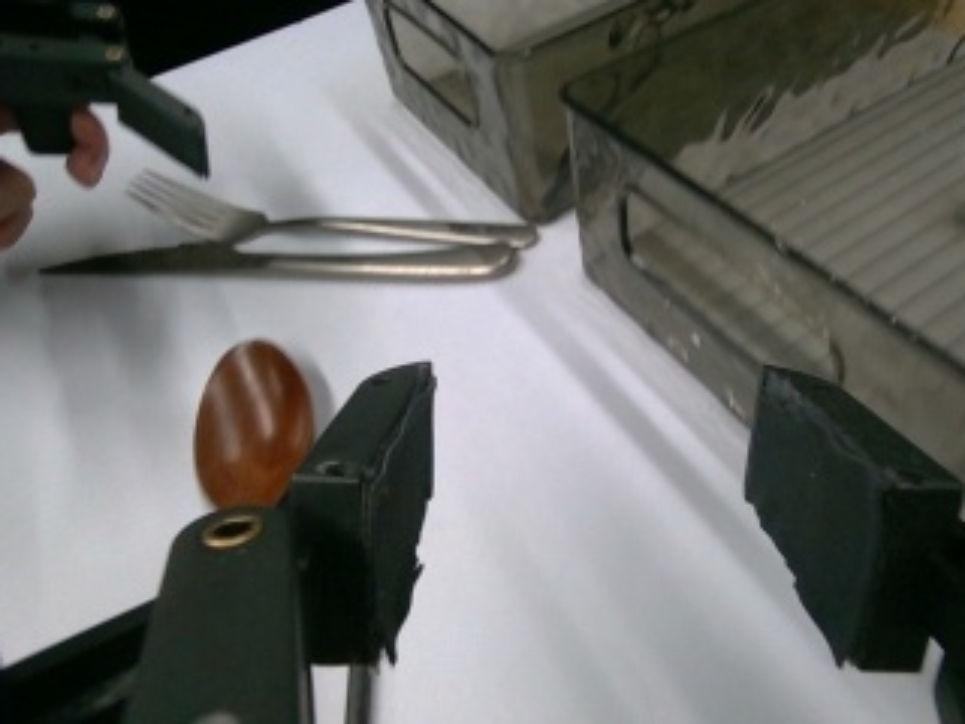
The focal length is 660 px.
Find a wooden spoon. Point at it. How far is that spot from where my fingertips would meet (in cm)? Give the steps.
Where the fingertips would meet: at (578, 400), depth ≈ 11.2 cm
Wooden spoon: at (254, 420), depth ≈ 21.1 cm
Ahead = object depth - fingertip depth = 21.1 - 11.2 = 9.9 cm
Right of the fingertips ≈ -9.6 cm
Down from the fingertips ≈ 1.2 cm
Distance = √(ahead² + right² + down²) = √(9.9² + (-9.6)² + 1.2²) = 13.8 cm
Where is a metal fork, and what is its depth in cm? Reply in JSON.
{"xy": [215, 218], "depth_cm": 31.2}
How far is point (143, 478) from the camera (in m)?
0.229
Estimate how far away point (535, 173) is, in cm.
25.7
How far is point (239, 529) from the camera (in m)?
0.067
